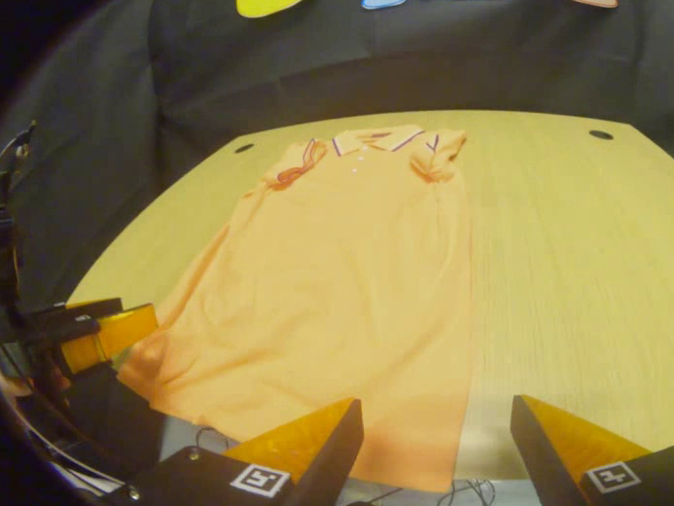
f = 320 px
- Which is farther from the spot the photo was taken from, the spot at (555,53) or the shirt at (337,301)?
- the spot at (555,53)
- Say whether the spot at (530,432) sits closer to the lens than the spot at (454,125) does.
- yes
- Estimate, in the real 3D scene, the distance from the spot at (377,52) to the shirt at (337,301). Measure in centimeters.
- 68.1 centimeters
